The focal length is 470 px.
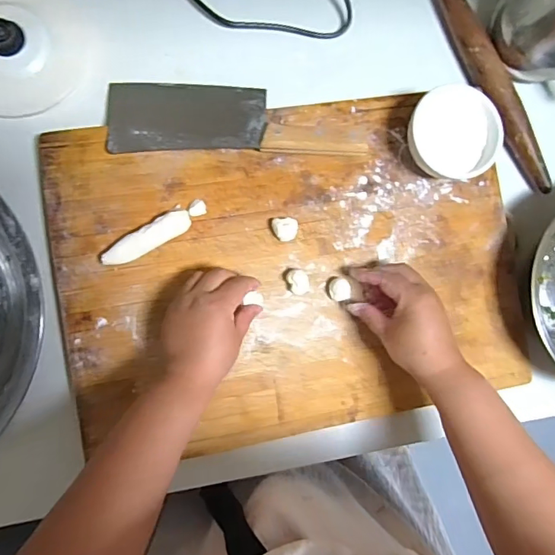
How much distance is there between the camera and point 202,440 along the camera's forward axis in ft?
1.591

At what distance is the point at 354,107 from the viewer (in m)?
0.528

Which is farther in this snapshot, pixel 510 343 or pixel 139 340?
pixel 510 343

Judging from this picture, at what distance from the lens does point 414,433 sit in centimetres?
54.6

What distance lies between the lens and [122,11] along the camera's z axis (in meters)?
0.506

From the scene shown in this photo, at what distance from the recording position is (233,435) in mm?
493

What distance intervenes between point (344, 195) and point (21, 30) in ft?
1.224

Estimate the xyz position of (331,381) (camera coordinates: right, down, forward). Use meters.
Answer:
(0.058, 0.113, 0.512)

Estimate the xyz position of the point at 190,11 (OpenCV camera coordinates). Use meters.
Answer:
(-0.097, -0.296, 0.525)

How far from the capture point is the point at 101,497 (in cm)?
33.8

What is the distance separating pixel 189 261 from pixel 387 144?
0.847 ft

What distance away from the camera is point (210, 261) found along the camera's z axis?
499 mm

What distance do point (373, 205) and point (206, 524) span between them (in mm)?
391

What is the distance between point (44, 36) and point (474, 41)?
18.61 inches

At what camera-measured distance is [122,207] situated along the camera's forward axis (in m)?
0.487

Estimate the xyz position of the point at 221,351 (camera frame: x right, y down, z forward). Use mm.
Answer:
(-50, 66, 421)

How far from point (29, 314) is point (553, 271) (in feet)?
1.901

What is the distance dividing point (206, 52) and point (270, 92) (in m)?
0.084

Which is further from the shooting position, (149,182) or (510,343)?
(510,343)

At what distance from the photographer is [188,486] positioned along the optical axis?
53.6 cm

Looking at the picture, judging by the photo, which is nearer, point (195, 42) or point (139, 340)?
point (139, 340)
